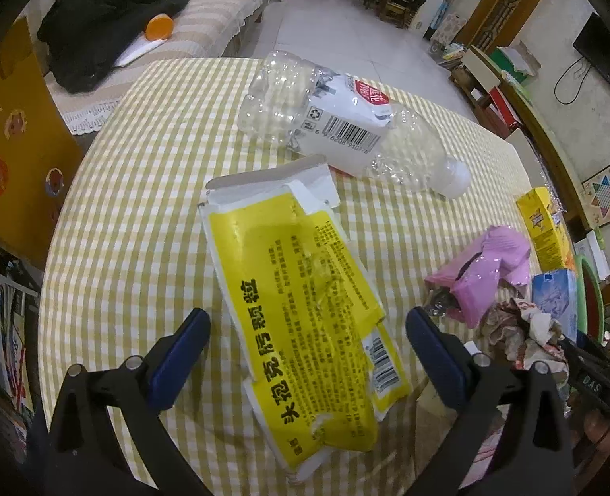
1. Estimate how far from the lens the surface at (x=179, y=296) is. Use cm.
Around 11.3 centimetres.
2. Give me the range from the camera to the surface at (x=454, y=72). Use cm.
Approximately 130.1 centimetres.
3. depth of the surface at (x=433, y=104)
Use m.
0.239 metres from the camera.
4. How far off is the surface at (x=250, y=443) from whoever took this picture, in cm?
Estimated at 9.3 centimetres.
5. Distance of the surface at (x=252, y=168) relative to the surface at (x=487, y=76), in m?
That's roughly 1.868 metres.
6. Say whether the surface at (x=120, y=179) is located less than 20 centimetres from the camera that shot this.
yep
